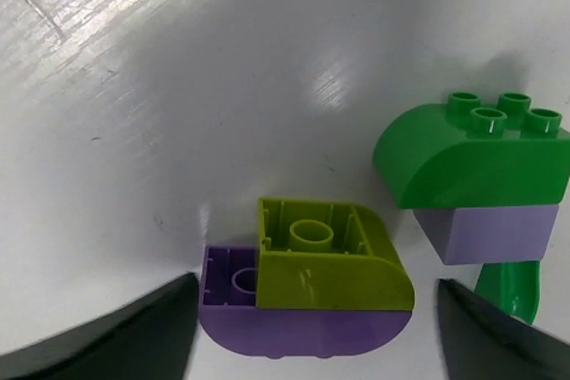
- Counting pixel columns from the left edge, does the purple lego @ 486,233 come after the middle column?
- yes
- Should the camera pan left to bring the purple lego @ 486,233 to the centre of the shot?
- no
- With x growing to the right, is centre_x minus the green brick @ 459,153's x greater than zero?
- no
